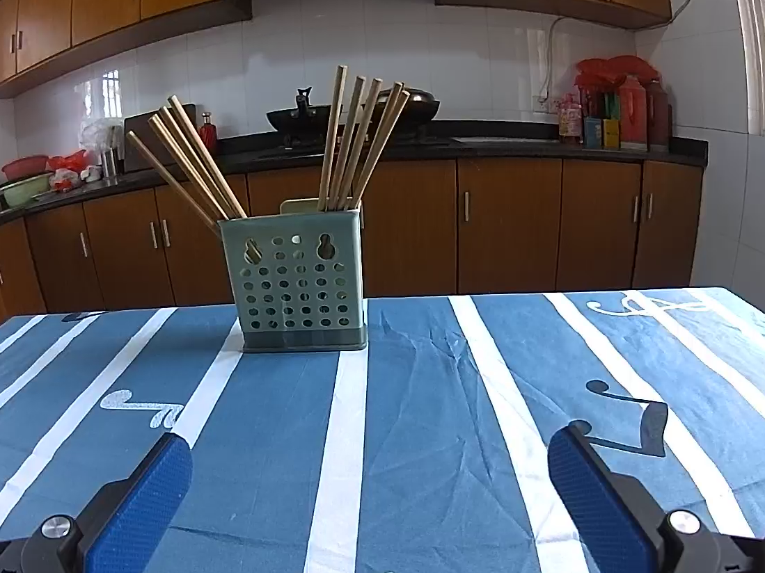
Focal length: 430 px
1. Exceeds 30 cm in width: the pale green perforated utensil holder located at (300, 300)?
No.
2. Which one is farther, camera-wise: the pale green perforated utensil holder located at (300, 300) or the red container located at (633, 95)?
red container
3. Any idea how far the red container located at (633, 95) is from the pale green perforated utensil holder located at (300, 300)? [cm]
186.8
